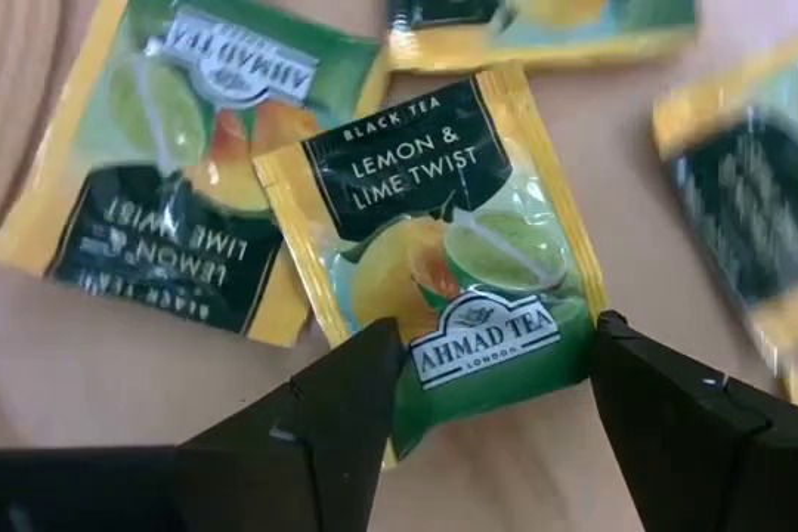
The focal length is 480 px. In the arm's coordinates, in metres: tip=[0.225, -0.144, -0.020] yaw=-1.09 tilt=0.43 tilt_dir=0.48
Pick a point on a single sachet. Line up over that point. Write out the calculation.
Single sachet: at (436, 297)
Spot straight below the gripper: (501, 344)
Error right in the picture ≈ -0.014 m
Error up in the picture ≈ 0.010 m
Picture right, in the arm's axes = (cos(yaw), sin(yaw)) = (cos(-1.09), sin(-1.09)) = (0.462, -0.887)
Picture up, in the arm's axes = (-sin(yaw), cos(yaw)) = (0.887, 0.462)
Move = error right * picture right + error up * picture up = -0.014 * (0.462, -0.887) + 0.010 * (0.887, 0.462) = (0.002, 0.017) m
Goal = tip + move = (0.225, -0.144) + (0.002, 0.017) = (0.227, -0.127) m
Distance to move = sqrt(0.002^2 + 0.017^2) = 0.017 m
Lined up before moving (within 0.02 m)? 0.017 < 0.02, so yes
